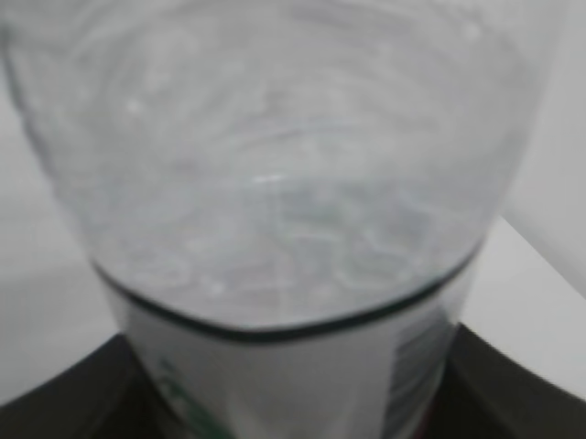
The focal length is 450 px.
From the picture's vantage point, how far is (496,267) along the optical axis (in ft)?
1.31

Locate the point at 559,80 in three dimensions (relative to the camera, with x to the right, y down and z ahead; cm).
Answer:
(22.3, -10.3, 38.1)

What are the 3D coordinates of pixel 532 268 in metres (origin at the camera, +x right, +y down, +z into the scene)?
(0.215, 0.059, 0.411)

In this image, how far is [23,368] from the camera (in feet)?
0.82

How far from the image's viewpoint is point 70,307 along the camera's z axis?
28.3 centimetres

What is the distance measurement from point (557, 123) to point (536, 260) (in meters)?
0.13

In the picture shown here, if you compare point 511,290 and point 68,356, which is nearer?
point 68,356

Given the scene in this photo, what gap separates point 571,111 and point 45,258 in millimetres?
420

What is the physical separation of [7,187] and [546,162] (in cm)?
44.8

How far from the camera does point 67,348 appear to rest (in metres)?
0.26

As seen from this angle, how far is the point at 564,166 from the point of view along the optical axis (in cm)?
39.1

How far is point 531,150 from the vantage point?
41.5cm

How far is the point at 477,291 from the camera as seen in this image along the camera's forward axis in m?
0.37

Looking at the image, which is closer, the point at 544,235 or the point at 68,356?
the point at 68,356

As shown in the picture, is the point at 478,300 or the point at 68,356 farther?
the point at 478,300

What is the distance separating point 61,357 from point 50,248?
8.6 cm

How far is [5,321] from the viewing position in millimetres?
268

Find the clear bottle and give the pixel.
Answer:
(274, 183)
